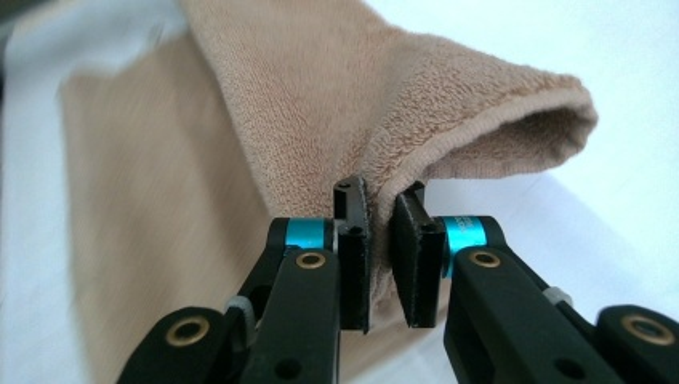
1. Which of the two, the surface at (x=604, y=106) or the surface at (x=300, y=210), is further from the camera?
the surface at (x=604, y=106)
2. Work out whether the surface at (x=610, y=170) or the surface at (x=500, y=21) is the more distant one.
the surface at (x=500, y=21)
3. depth of the surface at (x=196, y=261)
Spell it out.
twenty-one centimetres
4. Let me know the depth of the towel seen at (x=321, y=103). Spell it out.
eighteen centimetres
5. How far off is the surface at (x=575, y=200) from whoever took this picture? Spell it out.
eighteen centimetres
6. Need depth of the surface at (x=609, y=61) from the camera. Spell it out.
twenty-one centimetres
